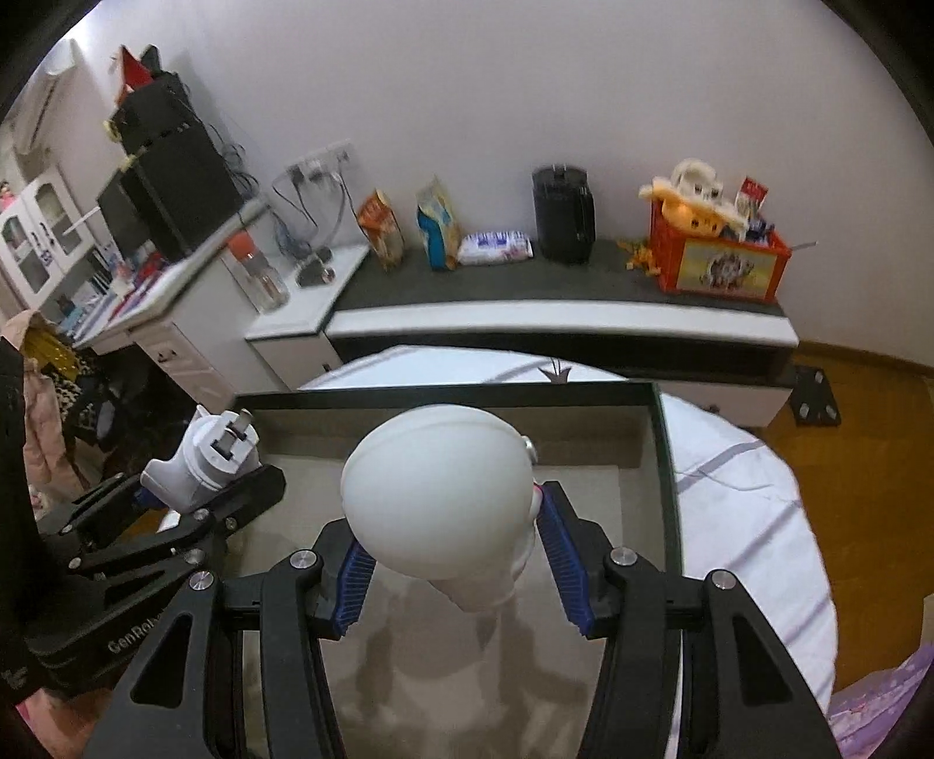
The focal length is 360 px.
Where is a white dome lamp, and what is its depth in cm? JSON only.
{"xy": [442, 499], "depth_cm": 8.2}
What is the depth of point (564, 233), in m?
0.748
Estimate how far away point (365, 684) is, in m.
0.149
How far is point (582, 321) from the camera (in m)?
0.696
